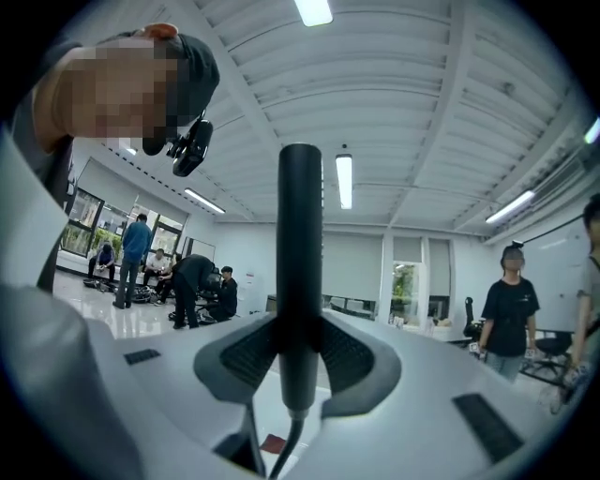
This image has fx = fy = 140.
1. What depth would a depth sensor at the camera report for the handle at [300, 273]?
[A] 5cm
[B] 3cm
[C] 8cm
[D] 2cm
[C]
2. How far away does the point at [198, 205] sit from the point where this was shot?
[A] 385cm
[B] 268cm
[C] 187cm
[A]
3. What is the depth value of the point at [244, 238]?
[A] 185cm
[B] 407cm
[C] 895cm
[B]
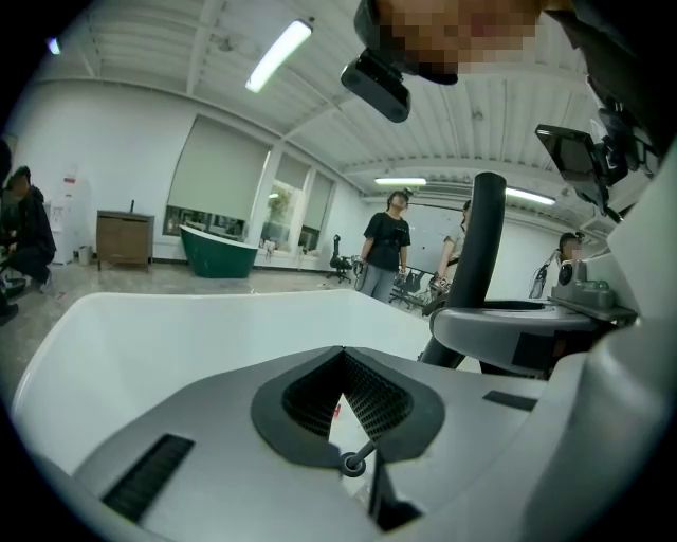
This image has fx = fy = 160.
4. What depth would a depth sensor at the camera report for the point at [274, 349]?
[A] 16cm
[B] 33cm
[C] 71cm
[C]
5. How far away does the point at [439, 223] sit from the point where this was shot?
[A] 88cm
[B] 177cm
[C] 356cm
[B]
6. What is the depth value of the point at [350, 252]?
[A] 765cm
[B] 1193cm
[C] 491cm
[C]
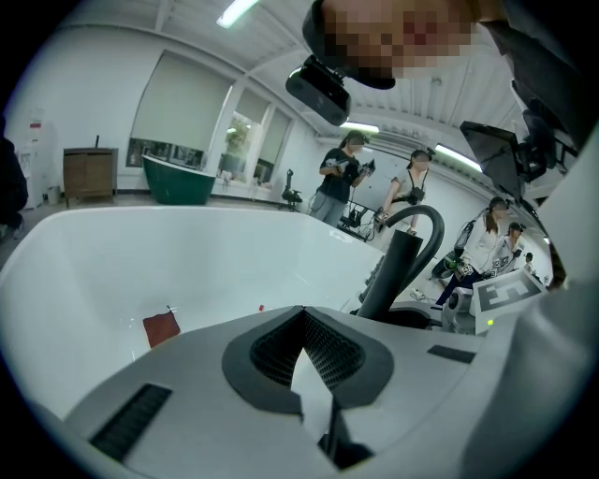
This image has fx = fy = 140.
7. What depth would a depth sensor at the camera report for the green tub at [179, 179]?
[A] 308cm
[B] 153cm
[B]
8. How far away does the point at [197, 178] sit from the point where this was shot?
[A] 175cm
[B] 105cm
[A]
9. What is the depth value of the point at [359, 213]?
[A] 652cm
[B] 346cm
[B]
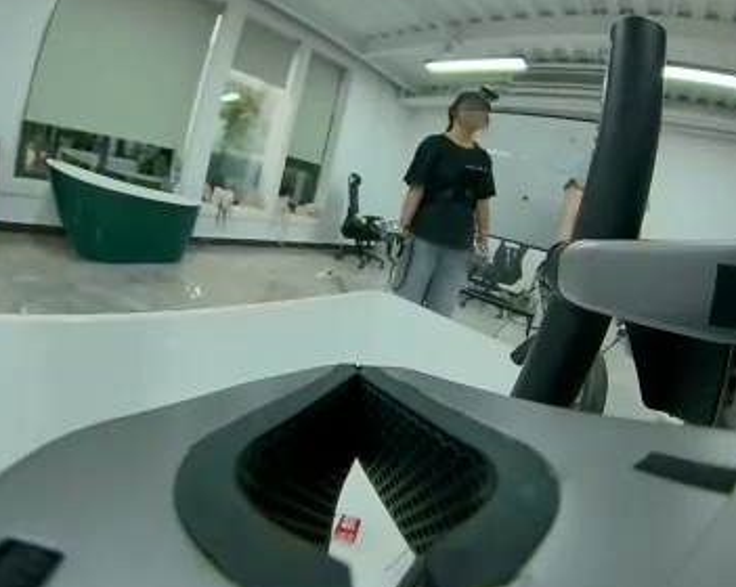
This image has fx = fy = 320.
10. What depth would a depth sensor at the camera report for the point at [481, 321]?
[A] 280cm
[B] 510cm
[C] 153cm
[A]
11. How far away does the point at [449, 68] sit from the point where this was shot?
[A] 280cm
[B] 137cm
[A]
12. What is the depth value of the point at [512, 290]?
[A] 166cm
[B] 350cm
[B]
